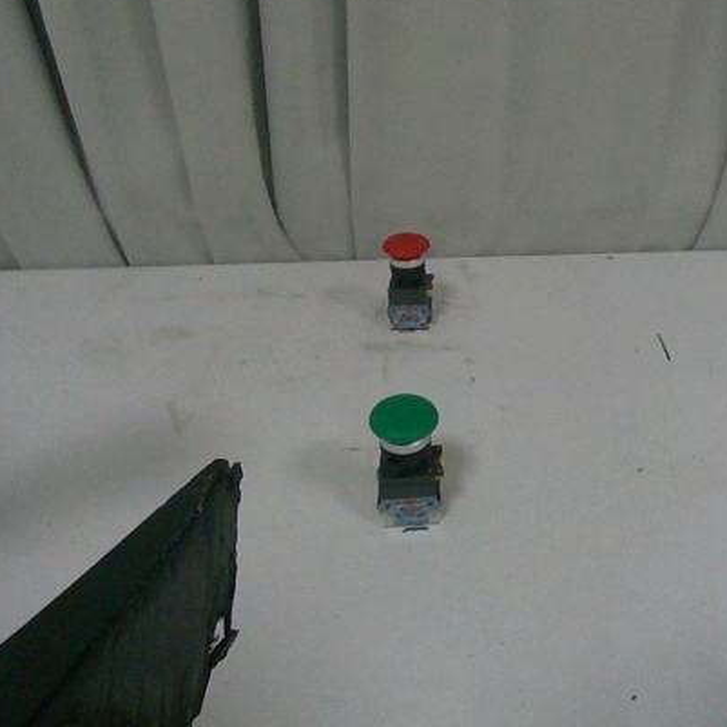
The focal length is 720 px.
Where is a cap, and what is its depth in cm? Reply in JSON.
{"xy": [403, 419], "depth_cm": 40.0}
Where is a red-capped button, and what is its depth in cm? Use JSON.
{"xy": [407, 245], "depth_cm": 57.5}
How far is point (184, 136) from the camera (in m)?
0.61
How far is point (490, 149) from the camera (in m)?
0.63
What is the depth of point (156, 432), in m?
0.50
